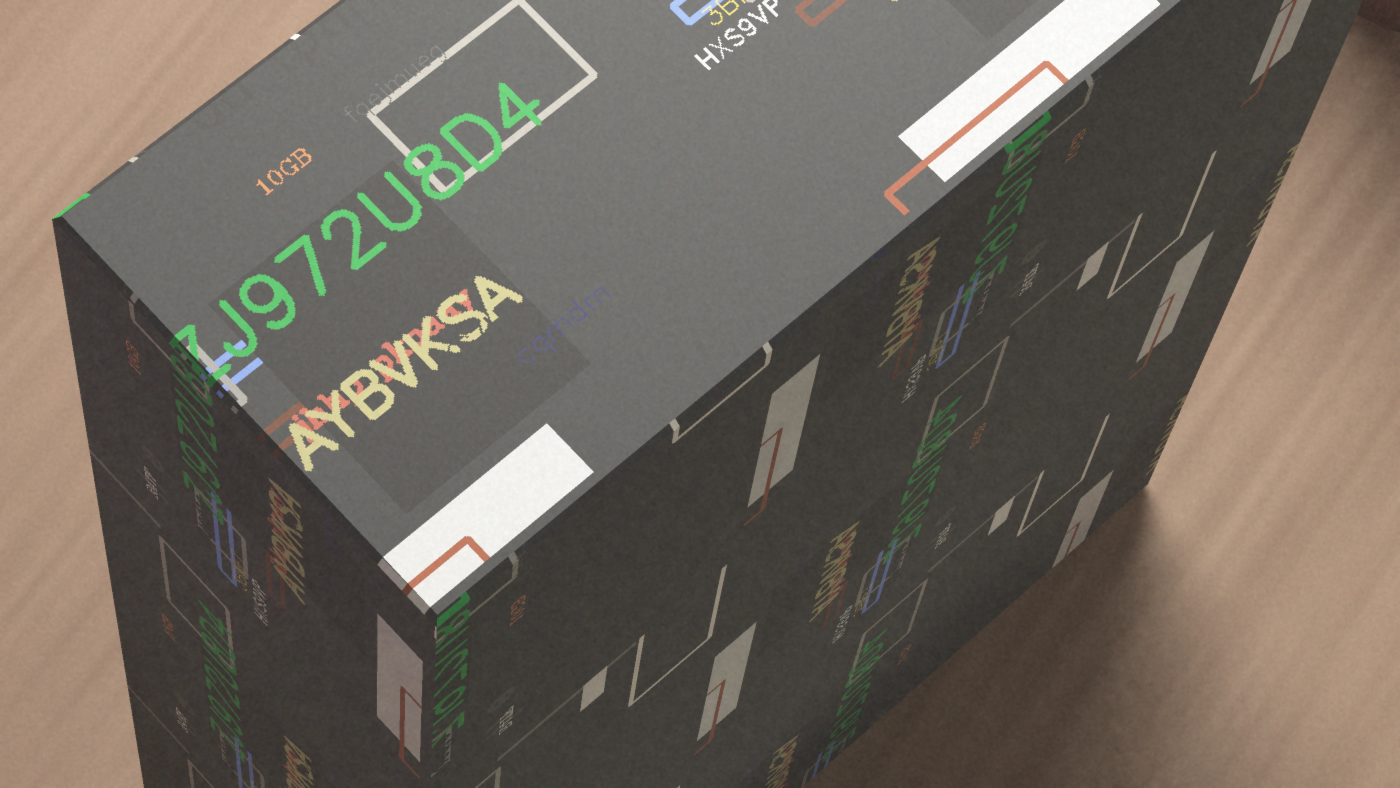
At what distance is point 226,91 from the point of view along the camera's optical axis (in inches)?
17.98

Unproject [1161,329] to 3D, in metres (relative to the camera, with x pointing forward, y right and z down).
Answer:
(0.595, 0.065, -0.009)

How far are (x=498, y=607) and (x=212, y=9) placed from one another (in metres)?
0.28

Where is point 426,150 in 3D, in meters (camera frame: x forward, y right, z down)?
(0.456, -0.030, -0.026)

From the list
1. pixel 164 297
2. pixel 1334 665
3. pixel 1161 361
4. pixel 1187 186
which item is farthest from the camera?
pixel 1334 665

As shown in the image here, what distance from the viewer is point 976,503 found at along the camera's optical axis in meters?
0.59

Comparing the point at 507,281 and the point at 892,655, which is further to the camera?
the point at 892,655

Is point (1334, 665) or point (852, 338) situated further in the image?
point (1334, 665)

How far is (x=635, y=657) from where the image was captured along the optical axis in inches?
20.06

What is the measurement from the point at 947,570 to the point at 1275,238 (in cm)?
11.9

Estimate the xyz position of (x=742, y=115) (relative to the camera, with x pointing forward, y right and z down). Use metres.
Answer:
(0.460, 0.005, -0.030)

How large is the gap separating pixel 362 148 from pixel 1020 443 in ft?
0.51

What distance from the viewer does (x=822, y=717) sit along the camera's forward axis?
0.63 m

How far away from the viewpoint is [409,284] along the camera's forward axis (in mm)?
449

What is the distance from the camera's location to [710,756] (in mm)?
587

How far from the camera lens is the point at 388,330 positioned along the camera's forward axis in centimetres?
44.7

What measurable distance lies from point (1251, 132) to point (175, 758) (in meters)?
0.17

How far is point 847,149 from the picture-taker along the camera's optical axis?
1.506 feet

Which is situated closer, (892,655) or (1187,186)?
(1187,186)

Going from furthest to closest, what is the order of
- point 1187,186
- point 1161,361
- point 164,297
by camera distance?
point 1161,361 > point 1187,186 > point 164,297

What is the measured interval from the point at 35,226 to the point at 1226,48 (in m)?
0.25

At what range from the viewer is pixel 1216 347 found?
692 millimetres

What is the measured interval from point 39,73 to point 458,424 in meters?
0.27
